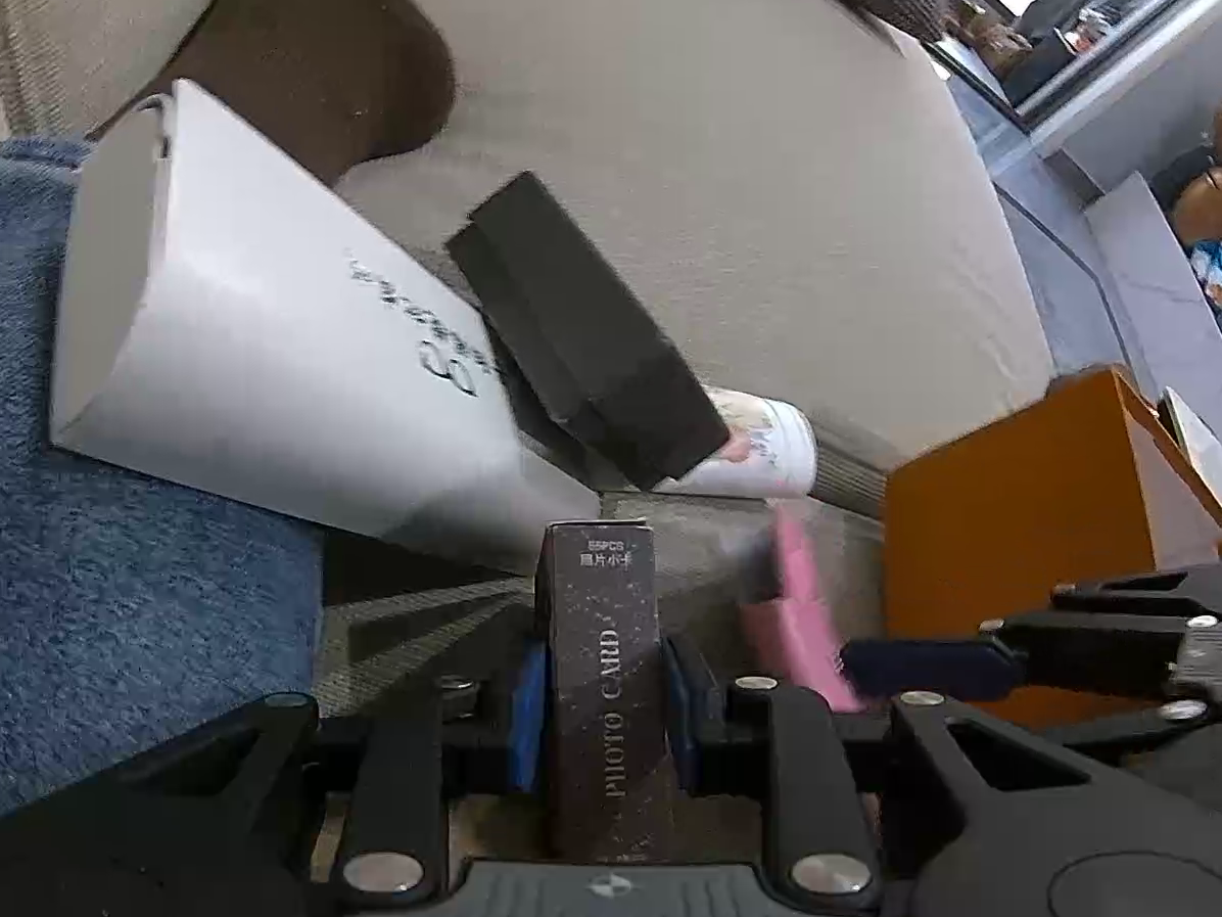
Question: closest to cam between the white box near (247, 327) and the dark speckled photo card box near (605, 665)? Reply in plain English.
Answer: Between the white box near (247, 327) and the dark speckled photo card box near (605, 665), the lens is nearest to the white box.

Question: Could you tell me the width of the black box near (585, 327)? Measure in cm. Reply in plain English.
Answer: The black box near (585, 327) has a width of 3.3 cm.

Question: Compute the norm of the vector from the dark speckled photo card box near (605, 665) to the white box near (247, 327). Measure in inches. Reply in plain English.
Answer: Measured point to point, the dark speckled photo card box near (605, 665) and the white box near (247, 327) are 3.4 in apart.

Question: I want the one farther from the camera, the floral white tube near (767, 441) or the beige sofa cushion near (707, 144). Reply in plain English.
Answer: Seen from the camera, of the floral white tube near (767, 441) and the beige sofa cushion near (707, 144) the further one is the beige sofa cushion.

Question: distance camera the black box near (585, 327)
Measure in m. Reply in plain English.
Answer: The distance between the lens and the black box near (585, 327) is 0.179 m.

